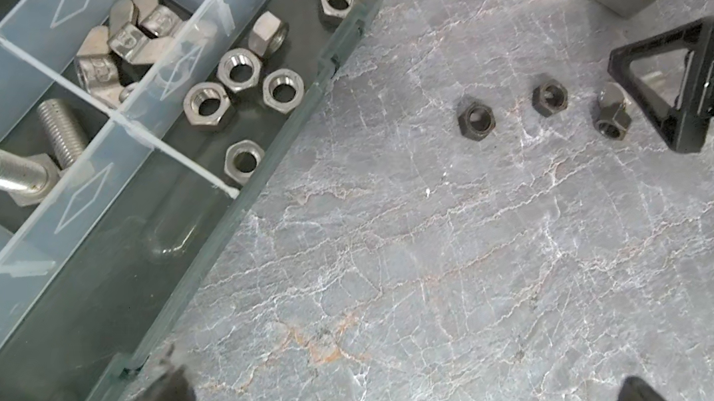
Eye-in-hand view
(1) From the gripper, is the bolt seen at (66, 136) toward the left or right edge of the image?
Solution: Left
(2) Quick check: if the gripper pushes 10 centimetres straight ahead, do the fingertips go beyond the bolt seen at (66, 136)? Reply YES or NO.
Solution: NO
